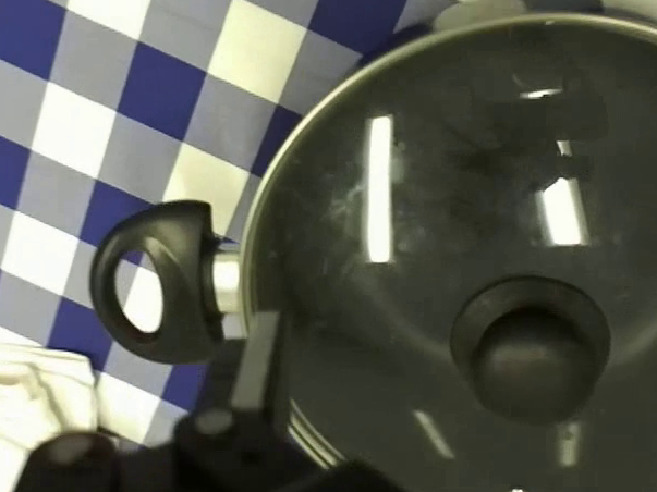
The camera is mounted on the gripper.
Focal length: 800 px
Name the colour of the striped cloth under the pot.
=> The cloth is checked, not striped; it's blue and white.
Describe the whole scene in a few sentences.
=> A pot with a dark, shiny lid sits on a blue and white checked cloth, with a black loop handle sticking out to the left. Bright lights reflect off the lid, which has a round black knob. A blurry dark gripper reaches in from the bottom, and something pale and cloth-like lies at the lower left.
What's the distance from my viewpoint to the point at (117,163)? Use centimetres. Just the number.
=> 46.3
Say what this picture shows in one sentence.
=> The picture shows a close view from above of a lidded pot on a checked tablecloth, with part of a dark gripper in front of it.
Give me the depth of the point at (67,135). Use centimetres. Just the number.
=> 46.2
how about the knob at pixel (539,365), is it farther than 20 centimeters from the camera
=> Yes
Which is closer to the camera if you compare the point at (457,35) and the point at (511,445)?
=> point at (457,35)
